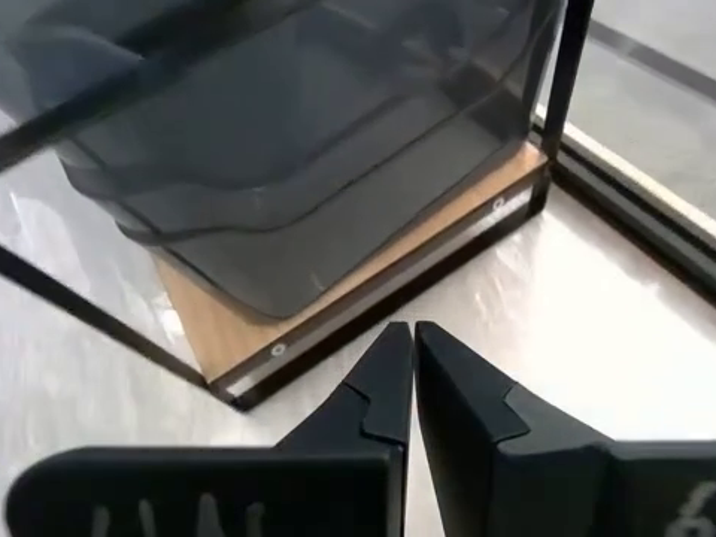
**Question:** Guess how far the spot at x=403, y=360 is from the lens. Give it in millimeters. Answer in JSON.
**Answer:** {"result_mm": 86}

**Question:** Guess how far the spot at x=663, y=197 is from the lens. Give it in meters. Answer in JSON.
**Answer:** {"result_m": 0.256}

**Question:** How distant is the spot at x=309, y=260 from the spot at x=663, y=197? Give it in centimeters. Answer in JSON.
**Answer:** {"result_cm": 19.5}

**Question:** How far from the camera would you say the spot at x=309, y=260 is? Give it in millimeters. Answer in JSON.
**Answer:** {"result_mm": 205}

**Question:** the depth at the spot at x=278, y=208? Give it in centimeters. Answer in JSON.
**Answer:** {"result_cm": 16.9}

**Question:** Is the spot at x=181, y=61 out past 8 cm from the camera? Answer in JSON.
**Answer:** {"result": true}

